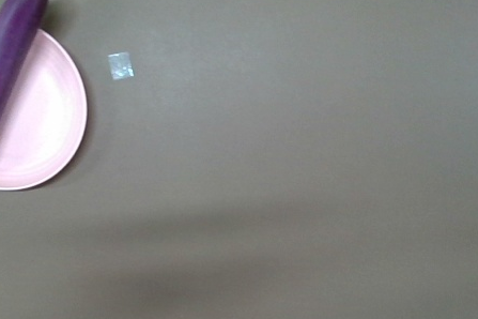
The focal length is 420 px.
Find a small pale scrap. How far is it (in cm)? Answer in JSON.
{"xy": [120, 61], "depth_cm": 49.9}
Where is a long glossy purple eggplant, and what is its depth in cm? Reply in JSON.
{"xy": [15, 27], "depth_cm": 43.9}
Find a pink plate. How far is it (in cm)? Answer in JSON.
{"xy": [39, 136], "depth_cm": 51.0}
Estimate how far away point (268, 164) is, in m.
0.53
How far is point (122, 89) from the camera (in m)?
0.51
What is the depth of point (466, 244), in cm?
55.5
